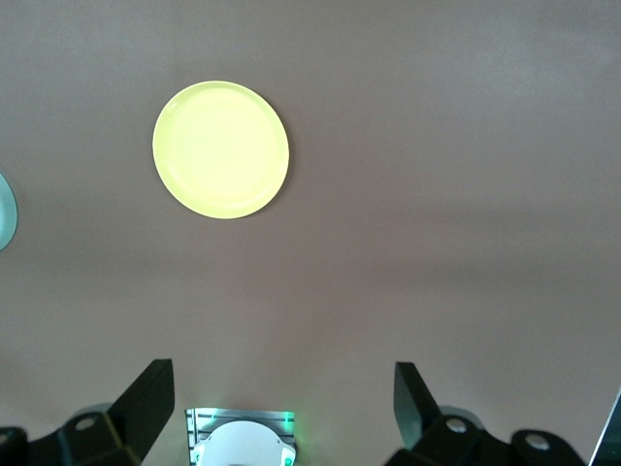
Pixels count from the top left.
* **the spot at pixel 161,115 depth value:** 19.6 inches.
* **the spot at pixel 313,286 → the spot at pixel 17,411 length:** 23.4 inches.
* **the spot at pixel 313,286 distance to camera:** 23.5 inches.
* **deeper object, the spot at pixel 299,140 vs the spot at pixel 17,411:** The spot at pixel 17,411.
* **the spot at pixel 161,115 → the spot at pixel 178,257 length:** 8.4 inches.
* **the spot at pixel 178,257 depth:** 22.9 inches.
* **the spot at pixel 432,129 camera depth:** 20.4 inches.
